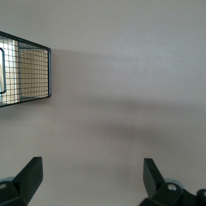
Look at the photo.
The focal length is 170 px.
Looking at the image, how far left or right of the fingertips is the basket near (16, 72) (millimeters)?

left 198mm

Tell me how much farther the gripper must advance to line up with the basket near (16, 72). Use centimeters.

25.4cm

